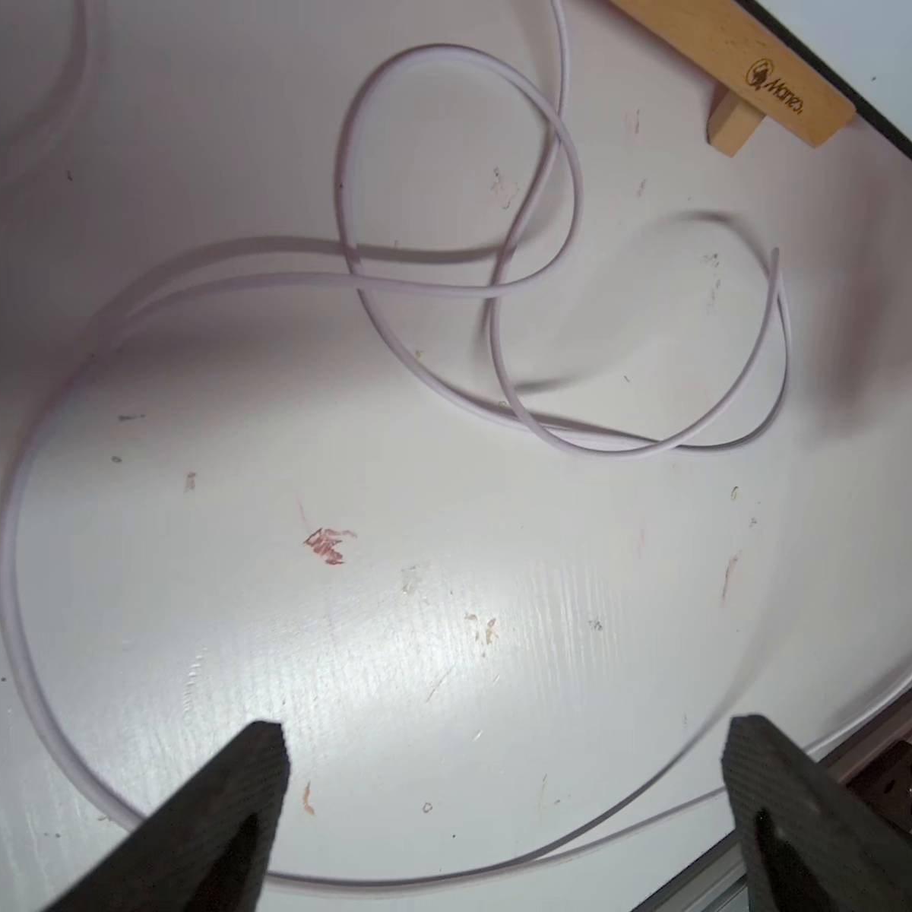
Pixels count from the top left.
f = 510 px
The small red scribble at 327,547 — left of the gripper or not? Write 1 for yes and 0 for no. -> 1
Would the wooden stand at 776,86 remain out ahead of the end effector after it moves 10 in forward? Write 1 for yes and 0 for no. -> 0
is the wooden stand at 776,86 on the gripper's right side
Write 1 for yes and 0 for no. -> 1
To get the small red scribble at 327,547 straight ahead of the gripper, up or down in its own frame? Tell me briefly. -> Move down.
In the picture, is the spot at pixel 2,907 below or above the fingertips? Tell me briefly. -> In the picture, the spot at pixel 2,907 is below the fingertips.
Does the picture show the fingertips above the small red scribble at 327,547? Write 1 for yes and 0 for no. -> 0.
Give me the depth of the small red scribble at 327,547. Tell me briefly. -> That's 7.5 in.
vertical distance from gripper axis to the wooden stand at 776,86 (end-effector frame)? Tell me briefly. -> Estimate: 4.7 in up.
